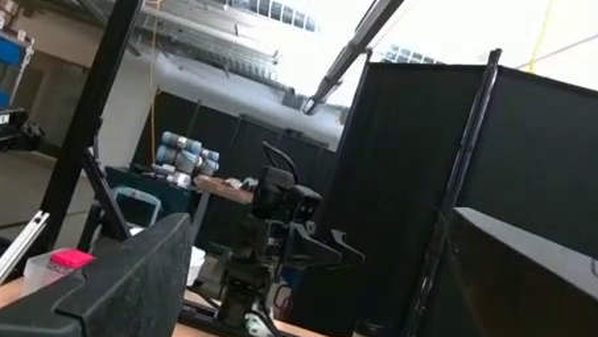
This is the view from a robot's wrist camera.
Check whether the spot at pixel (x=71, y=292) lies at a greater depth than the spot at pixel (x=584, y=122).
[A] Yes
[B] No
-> B
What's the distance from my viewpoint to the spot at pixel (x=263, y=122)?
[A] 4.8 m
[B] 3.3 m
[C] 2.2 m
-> A
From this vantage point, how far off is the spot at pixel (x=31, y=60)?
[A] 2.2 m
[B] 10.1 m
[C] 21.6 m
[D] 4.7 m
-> D
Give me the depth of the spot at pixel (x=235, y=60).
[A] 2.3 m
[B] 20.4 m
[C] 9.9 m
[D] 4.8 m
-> D
